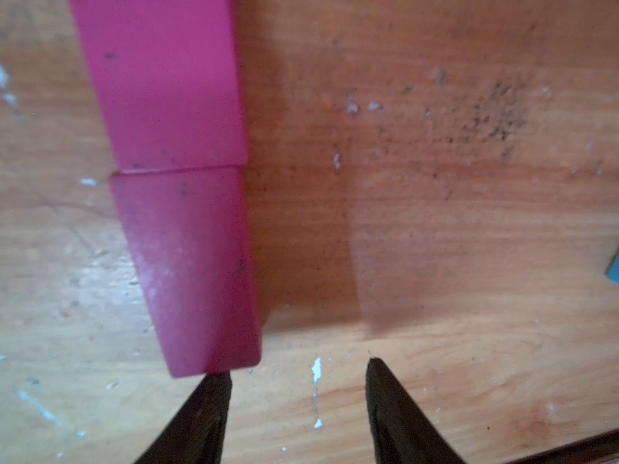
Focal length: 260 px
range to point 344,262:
94 mm
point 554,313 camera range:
124 mm
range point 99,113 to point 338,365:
115 mm
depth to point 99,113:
64 mm
